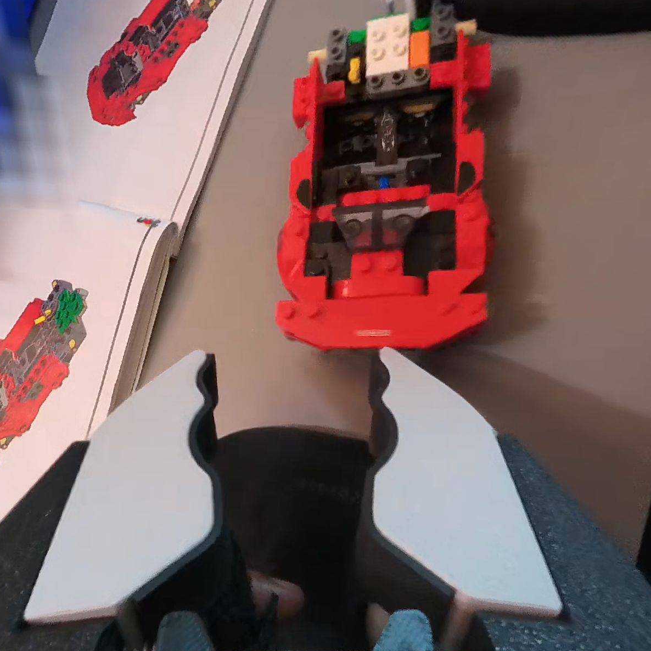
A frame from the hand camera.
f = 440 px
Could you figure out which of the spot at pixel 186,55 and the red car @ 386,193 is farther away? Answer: Looks like the spot at pixel 186,55.
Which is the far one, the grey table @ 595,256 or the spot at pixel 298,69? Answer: It's the spot at pixel 298,69.
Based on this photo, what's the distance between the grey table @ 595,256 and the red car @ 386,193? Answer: ~74 mm
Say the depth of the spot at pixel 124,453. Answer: About 84 mm from the camera.
